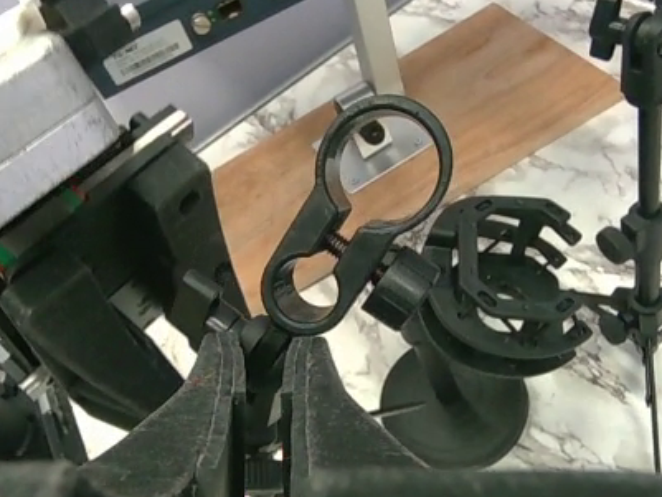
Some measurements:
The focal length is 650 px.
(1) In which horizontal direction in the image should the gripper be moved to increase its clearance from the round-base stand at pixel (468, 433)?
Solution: Left
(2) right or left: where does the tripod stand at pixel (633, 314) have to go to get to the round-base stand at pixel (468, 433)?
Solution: Left
